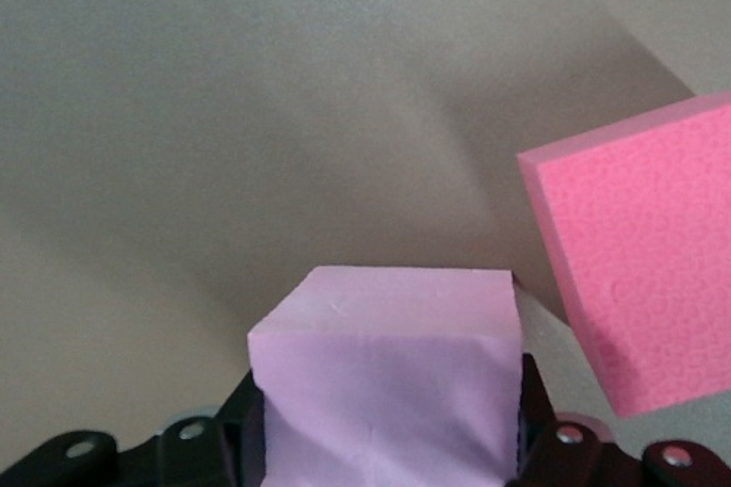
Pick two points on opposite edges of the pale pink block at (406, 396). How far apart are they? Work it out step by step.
Real size ≈ 5.7 cm
Endpoints: (265, 396), (519, 396)
Size in pixels = 519 - 265 = 254 px
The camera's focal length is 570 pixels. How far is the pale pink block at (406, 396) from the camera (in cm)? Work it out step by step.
Distance from the camera = focal length × real size / size in pixels = 570 × 5.7 / 254 = 12.8 cm
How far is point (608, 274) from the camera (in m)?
0.119
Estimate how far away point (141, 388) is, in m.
0.197
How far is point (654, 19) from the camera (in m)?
0.172
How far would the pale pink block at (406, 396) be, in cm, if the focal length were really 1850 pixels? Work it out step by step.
Distance from the camera = focal length × real size / size in pixels = 1850 × 5.7 / 254 = 41.5 cm
